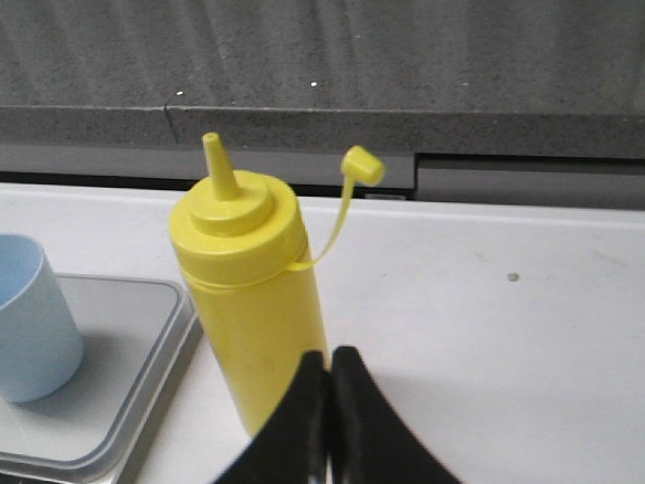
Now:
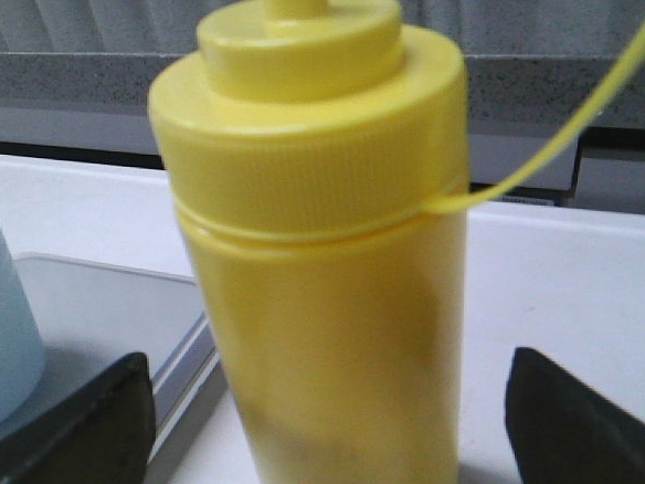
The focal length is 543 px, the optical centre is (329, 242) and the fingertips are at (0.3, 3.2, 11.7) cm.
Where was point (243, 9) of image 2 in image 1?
[203, 189]
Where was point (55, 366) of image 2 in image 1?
[89, 346]
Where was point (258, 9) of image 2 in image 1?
[210, 191]
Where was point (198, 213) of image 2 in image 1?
[192, 276]
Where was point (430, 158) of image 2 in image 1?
[286, 249]
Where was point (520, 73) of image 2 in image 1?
[368, 121]
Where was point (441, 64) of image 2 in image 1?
[287, 211]
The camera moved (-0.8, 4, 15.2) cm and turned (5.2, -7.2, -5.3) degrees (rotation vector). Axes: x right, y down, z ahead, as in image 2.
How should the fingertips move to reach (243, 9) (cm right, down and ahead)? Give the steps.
In image 1: (203, 189)
Lens distortion: small
Without the rotation = (203, 189) rotated by (-5.2, 7.2, 5.3) degrees = (277, 231)
Parallax in y = 231 − 9 = 222 px
Pixels from centre = 231 − 242 = -11 px
Depth = (focal length × move down − pixels from centre × move ahead) ÷ parallax = (543 × 4 − (-11) × 15.2) ÷ 222 = (2172 − (-167.2)) ÷ 222 = 2339.2 ÷ 222 = 10.5 cm
Right of the camera = (x − centre x) × depth ÷ focal length = (243 − 329) × 10.5 ÷ 543 = -1.7 cm
Down from the camera = (y − centre y) × depth ÷ focal length = (9 − 242) × 10.5 ÷ 543 = -4.5 cm
From the fingertips = (right, down, depth) − fingertips = (-1.7, -4.5, 10.5) − (0.3, 3.2, 11.7) = (-2.0, -7.7, -1.2) cm
Is that point where the fingertips would close? no
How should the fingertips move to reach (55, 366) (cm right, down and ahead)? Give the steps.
In image 1: (89, 346)
Lens distortion: small
Without the rotation = (89, 346) rotated by (-5.2, 7.2, 5.3) degrees = (152, 373)
Parallax in x = 152 − 55 = 97 px
Pixels from centre = 152 − 329 = -177 px
Depth = (focal length × move right − pixels from centre × move ahead) ÷ parallax = (543 × (-0.8) − (-177) × 15.2) ÷ 97 = (-434.4 − (-2690.4)) ÷ 97 = 2256 ÷ 97 = 23.3 cm
Right of the camera ≈ -11.6 cm
Down from the camera ≈ 5.2 cm
From the fingertips = (right, down, depth) − fingertips = (-11.6, 5.2, 23.3) − (0.3, 3.2, 11.7) = (-11.9, 2.0, 11.6) cm
Is that point where the fingertips would close? no
